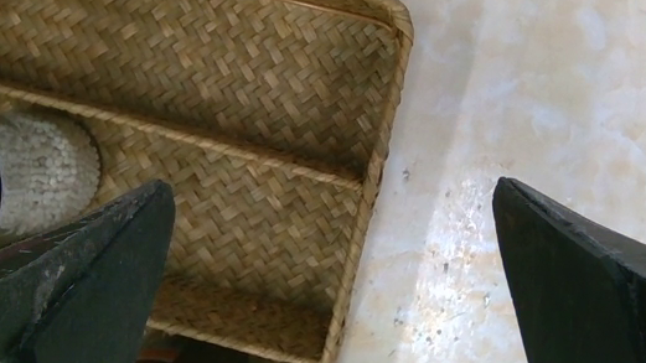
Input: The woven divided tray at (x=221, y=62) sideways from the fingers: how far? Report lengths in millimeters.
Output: 67 millimeters to the left.
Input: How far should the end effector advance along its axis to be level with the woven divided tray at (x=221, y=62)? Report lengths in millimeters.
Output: 140 millimeters.
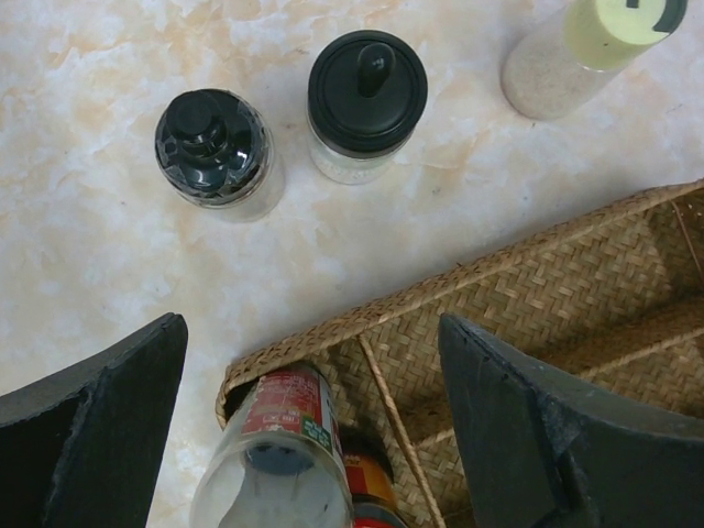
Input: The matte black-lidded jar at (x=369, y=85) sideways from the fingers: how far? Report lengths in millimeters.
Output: 28 millimeters to the right.
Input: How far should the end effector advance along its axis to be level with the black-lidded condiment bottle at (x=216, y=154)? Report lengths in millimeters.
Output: 109 millimeters.
